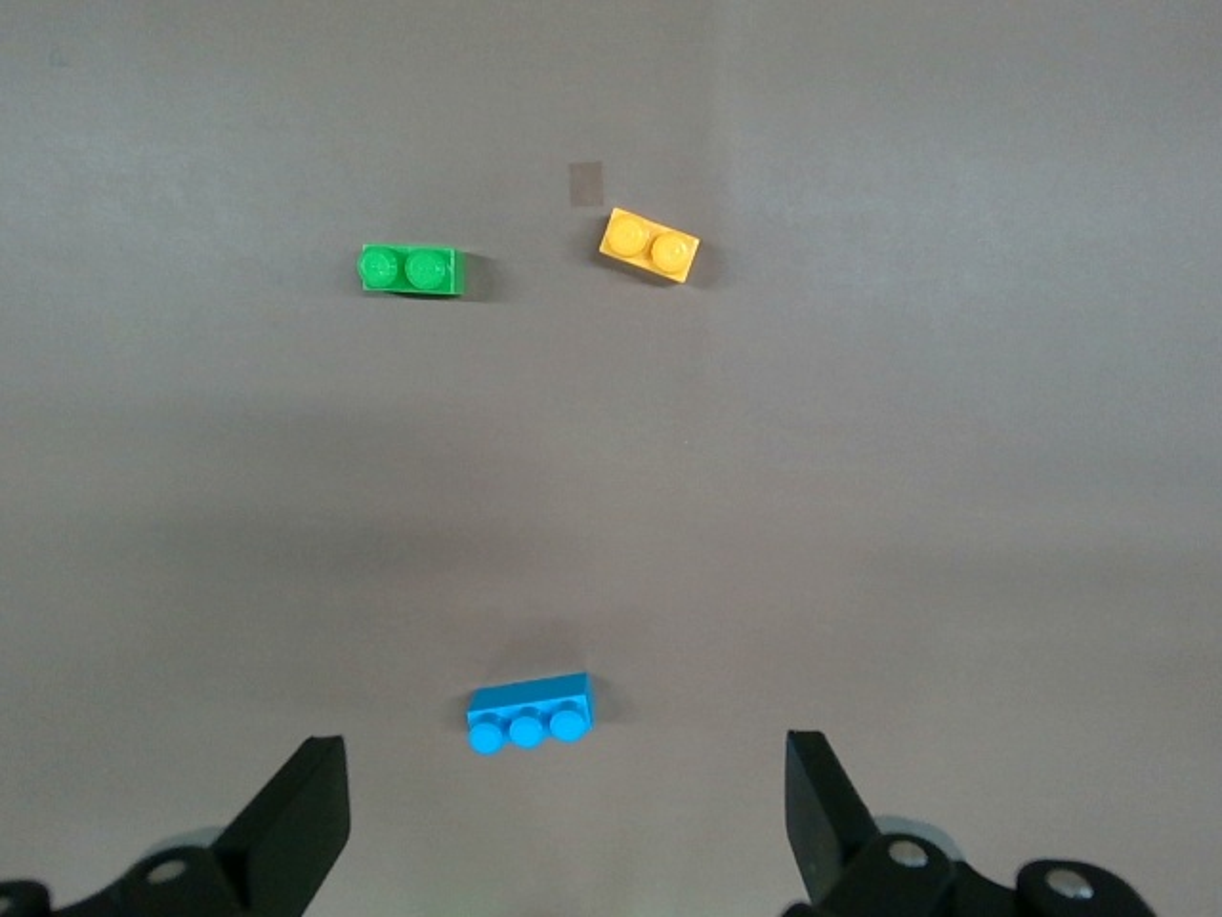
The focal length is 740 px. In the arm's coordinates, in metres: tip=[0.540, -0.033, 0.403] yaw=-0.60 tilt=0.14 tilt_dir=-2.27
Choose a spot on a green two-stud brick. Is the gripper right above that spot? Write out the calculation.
Green two-stud brick: at (413, 274)
Where the gripper would land: (610, 429)
Error right in the picture ≈ -0.127 m
Error up in the picture ≈ 0.115 m
Picture right, in the arm's axes = (cos(yaw), sin(yaw)) = (cos(-0.60), sin(-0.60)) = (0.825, -0.565)
Picture up, in the arm's axes = (-sin(yaw), cos(yaw)) = (0.565, 0.825)
Move = error right × picture right + error up × picture up = -0.127 × (0.825, -0.565) + 0.115 × (0.565, 0.825) = (-0.040, 0.167) m
Goal = tip + move = (0.540, -0.033) + (-0.040, 0.167) = (0.500, 0.134) m
Distance to move = √((-0.040)² + 0.167²) = 0.172 m
Lined up (within 0.02 m)? 0.172 ≥ 0.02, so no
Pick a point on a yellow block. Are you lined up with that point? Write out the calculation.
Yellow block: at (650, 245)
Where the gripper would land: (610, 429)
Error right in the picture ≈ 0.030 m
Error up in the picture ≈ 0.132 m
Picture right, in the arm's axes = (cos(yaw), sin(yaw)) = (cos(-0.60), sin(-0.60)) = (0.825, -0.565)
Picture up, in the arm's axes = (-sin(yaw), cos(yaw)) = (0.565, 0.825)
Move = error right × picture right + error up × picture up = 0.030 × (0.825, -0.565) + 0.132 × (0.565, 0.825) = (0.099, 0.092) m
Goal = tip + move = (0.540, -0.033) + (0.099, 0.092) = (0.639, 0.059) m
Distance to move = √(0.099² + 0.092²) = 0.135 m
Lined up (within 0.02 m)? 0.135 ≥ 0.02, so no
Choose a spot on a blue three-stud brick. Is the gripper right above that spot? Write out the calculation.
Blue three-stud brick: at (531, 715)
Where the gripper would land: (610, 429)
Error right in the picture ≈ -0.063 m
Error up in the picture ≈ -0.213 m
Picture right, in the arm's axes = (cos(yaw), sin(yaw)) = (cos(-0.60), sin(-0.60)) = (0.825, -0.565)
Picture up, in the arm's axes = (-sin(yaw), cos(yaw)) = (0.565, 0.825)
Move = error right × picture right + error up × picture up = -0.063 × (0.825, -0.565) + (-0.213) × (0.565, 0.825) = (-0.172, -0.140) m
Goal = tip + move = (0.540, -0.033) + (-0.172, -0.140) = (0.368, -0.173) m
Distance to move = √((-0.172)² + (-0.140)²) = 0.222 m
Lined up (within 0.02 m)? 0.222 ≥ 0.02, so no
